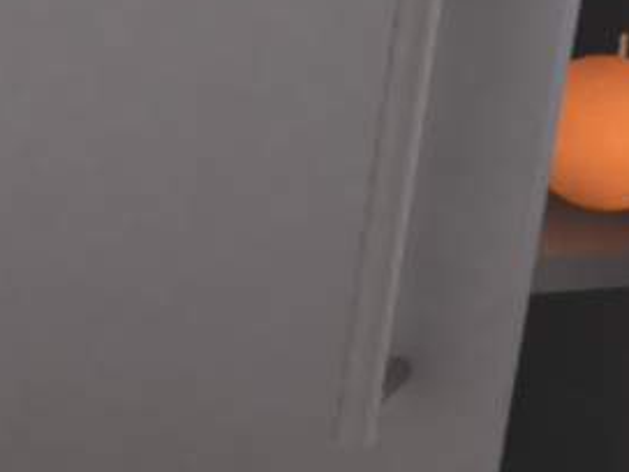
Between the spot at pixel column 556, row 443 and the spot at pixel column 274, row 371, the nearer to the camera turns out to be the spot at pixel column 274, row 371.
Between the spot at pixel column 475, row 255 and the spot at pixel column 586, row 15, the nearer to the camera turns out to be the spot at pixel column 475, row 255.
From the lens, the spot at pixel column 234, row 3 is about 61.7 centimeters away.
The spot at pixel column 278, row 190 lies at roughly 62.7 centimeters from the camera.
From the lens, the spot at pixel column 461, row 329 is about 61.7 centimeters away.
